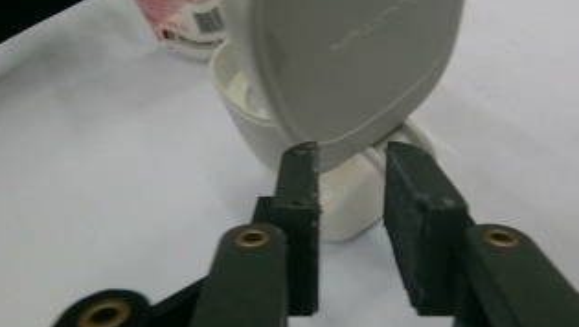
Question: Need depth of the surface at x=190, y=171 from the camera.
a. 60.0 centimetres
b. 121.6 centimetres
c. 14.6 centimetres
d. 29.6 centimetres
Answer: d.

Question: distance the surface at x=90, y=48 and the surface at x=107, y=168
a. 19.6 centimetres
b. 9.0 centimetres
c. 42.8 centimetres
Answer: a.

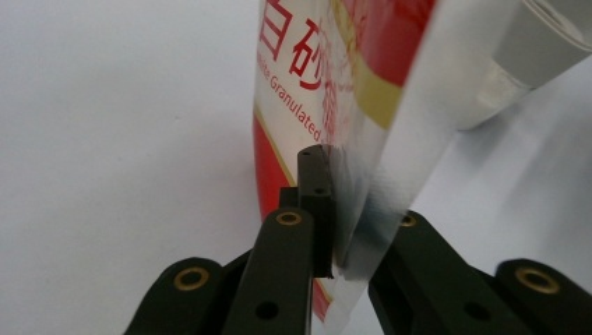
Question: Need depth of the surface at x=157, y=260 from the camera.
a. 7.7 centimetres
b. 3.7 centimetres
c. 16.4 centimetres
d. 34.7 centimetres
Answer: c.

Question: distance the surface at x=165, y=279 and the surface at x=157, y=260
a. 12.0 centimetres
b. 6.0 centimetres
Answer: a.

